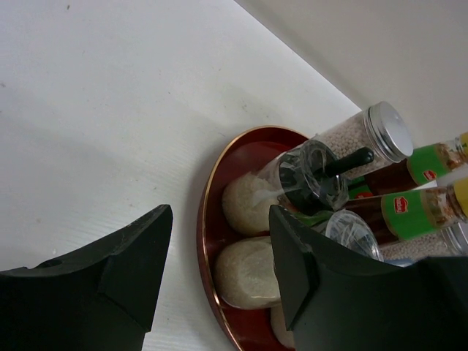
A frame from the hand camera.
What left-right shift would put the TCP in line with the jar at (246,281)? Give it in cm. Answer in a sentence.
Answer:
The lateral shift required before the jaws line up with the jar at (246,281) is 1.9 cm to the right.
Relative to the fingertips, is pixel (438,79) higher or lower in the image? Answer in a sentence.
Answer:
Pixel (438,79) is higher in the image.
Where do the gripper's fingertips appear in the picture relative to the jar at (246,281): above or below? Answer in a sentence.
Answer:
The gripper's fingertips appear above the jar at (246,281) in the picture.
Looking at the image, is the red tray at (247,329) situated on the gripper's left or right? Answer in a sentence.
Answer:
With the gripper as reference, the red tray sits to the right.
